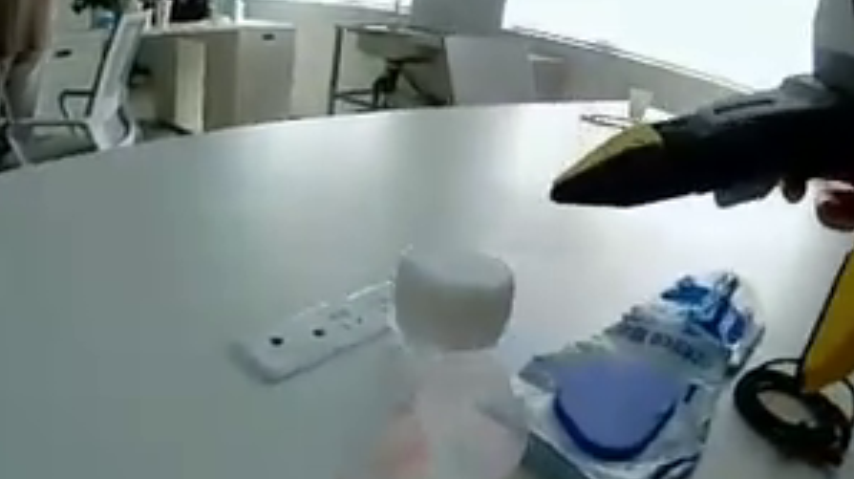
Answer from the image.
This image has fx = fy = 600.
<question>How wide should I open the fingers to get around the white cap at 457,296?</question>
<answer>3.1 cm</answer>
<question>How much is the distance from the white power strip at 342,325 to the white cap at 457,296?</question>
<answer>30.8 cm</answer>
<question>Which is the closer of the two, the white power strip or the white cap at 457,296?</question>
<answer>the white cap</answer>
